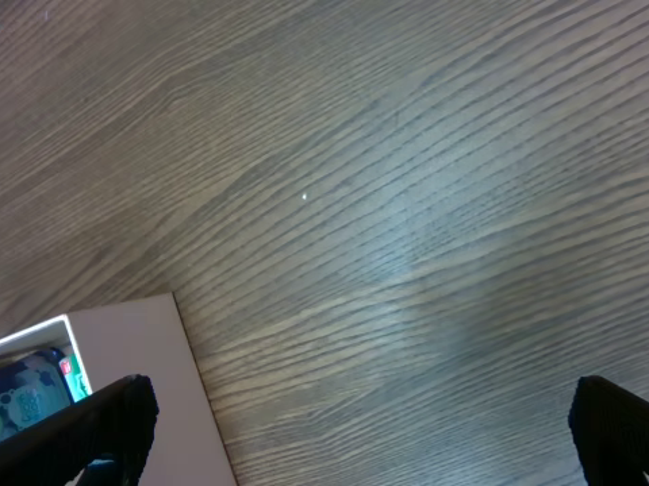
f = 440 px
Pixel [143, 292] appears at a camera distance of thirty-eight centimetres.
The image puts pixel [130, 452] at a depth of nine centimetres.
From the camera's viewpoint, the farther of pixel [75, 166] and pixel [482, 317] is pixel [75, 166].
Looking at pixel [52, 126] and pixel [588, 370], what sits nearer the lens is pixel [588, 370].
Along the camera's viewing axis, pixel [107, 66] is thirty-nine centimetres out.
The distance of pixel [107, 66] from pixel [52, 126] is about eight centimetres.
